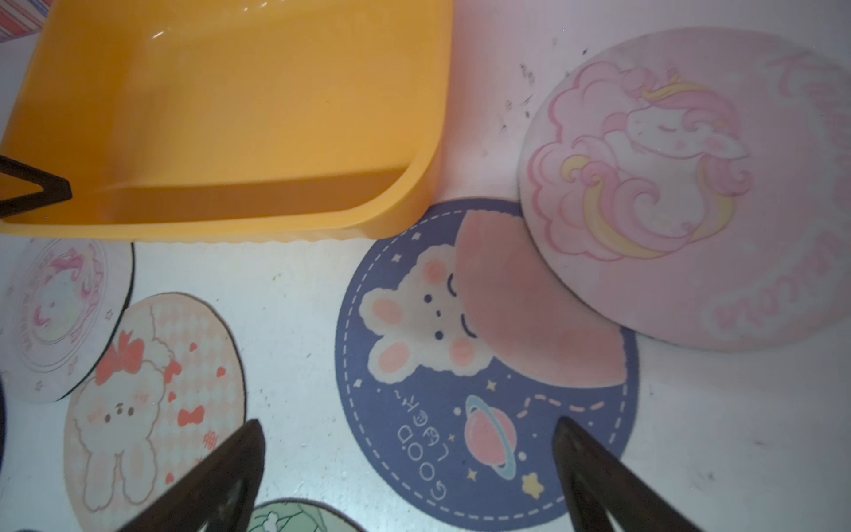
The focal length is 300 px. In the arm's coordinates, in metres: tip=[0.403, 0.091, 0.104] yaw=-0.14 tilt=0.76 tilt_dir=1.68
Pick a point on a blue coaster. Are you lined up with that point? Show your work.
Blue coaster: pixel (488, 391)
Going straight down, the gripper lands at: (450, 397)
Error right in the picture ~ 0.023 m
Error up in the picture ~ 0.004 m
Picture right, in the arm's axes = (cos(yaw), sin(yaw)) = (cos(-0.14), sin(-0.14)) = (0.990, -0.140)
Picture up, in the arm's axes = (-sin(yaw), cos(yaw)) = (0.140, 0.990)
Move = error right * picture right + error up * picture up = 0.023 * (0.990, -0.140) + 0.004 * (0.140, 0.990) = (0.023, 0.001) m
New position = tip + move = (0.403, 0.091) + (0.023, 0.001) = (0.426, 0.092) m
Distance to move = sqrt(0.023**2 + 0.001**2) = 0.023 m
Lined up (within 0.02 m)? 0.023 >= 0.02, so no
